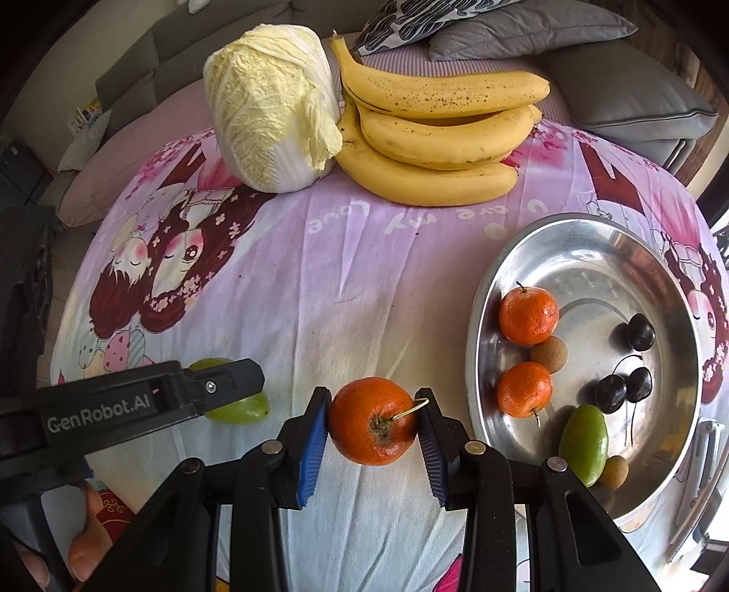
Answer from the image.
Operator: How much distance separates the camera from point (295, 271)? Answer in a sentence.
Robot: Looking through the camera, point (295, 271) is about 8.6 inches away.
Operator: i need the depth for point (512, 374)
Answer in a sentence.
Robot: Measured from the camera, point (512, 374) is 5.8 inches away.
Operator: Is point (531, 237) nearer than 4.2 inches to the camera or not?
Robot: No.
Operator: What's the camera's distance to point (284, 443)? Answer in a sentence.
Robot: Judging by eye, point (284, 443) is 3.1 inches from the camera.
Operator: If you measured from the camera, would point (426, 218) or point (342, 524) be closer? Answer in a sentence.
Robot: For point (426, 218) versus point (342, 524), closer to the camera is point (342, 524).
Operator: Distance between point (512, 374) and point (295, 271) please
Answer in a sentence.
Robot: The distance of point (512, 374) from point (295, 271) is about 6.9 inches.
